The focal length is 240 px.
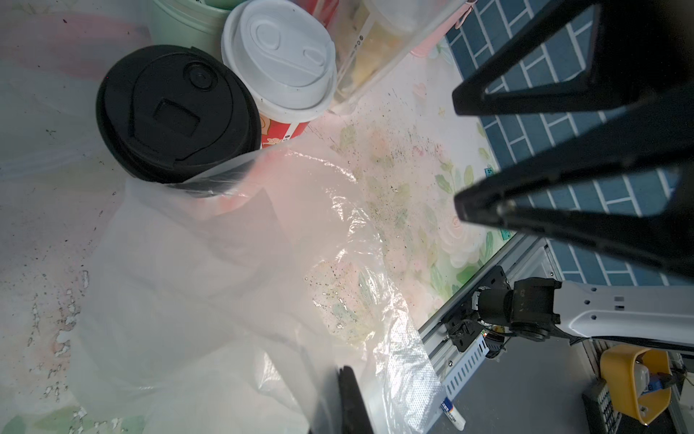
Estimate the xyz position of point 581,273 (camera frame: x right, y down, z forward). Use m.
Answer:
(0.639, 0.100, 0.639)

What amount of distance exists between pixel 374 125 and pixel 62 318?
47.4 cm

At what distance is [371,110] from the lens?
445mm

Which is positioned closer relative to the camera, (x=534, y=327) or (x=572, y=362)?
(x=534, y=327)

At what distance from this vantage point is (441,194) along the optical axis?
19.77 inches

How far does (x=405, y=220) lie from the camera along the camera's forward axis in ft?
1.480

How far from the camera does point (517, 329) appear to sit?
0.403m

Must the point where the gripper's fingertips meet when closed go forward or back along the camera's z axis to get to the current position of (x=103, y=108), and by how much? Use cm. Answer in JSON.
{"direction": "forward", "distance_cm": 3.0}

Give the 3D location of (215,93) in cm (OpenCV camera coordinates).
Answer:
(-7.5, -8.0, 14.8)

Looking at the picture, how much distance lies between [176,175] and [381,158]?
362 mm

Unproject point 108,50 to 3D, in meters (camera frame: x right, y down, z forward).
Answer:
(-0.265, -0.198, 0.280)

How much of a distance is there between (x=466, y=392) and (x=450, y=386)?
0.162ft

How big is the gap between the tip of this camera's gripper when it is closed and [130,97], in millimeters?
164

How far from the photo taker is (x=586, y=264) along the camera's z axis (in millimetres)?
623

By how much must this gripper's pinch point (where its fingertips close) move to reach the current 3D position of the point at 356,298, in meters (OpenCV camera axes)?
(0.026, 0.045, 0.280)

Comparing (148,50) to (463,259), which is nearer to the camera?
(148,50)

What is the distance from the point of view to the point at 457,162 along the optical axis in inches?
21.29

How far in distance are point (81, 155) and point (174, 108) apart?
0.712 feet

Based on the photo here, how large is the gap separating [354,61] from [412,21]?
0.074 meters

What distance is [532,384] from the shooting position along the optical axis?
0.550m

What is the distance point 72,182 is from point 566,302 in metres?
0.629

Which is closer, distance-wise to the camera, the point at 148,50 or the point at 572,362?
the point at 148,50

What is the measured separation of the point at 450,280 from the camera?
1.586ft

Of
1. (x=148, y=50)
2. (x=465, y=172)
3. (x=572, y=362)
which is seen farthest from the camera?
(x=572, y=362)

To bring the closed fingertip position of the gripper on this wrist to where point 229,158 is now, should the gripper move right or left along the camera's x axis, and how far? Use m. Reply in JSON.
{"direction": "left", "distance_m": 0.066}

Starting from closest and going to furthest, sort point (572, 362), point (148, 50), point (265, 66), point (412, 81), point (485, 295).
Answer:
point (148, 50) < point (265, 66) < point (485, 295) < point (412, 81) < point (572, 362)

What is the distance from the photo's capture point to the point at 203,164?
5.44 inches
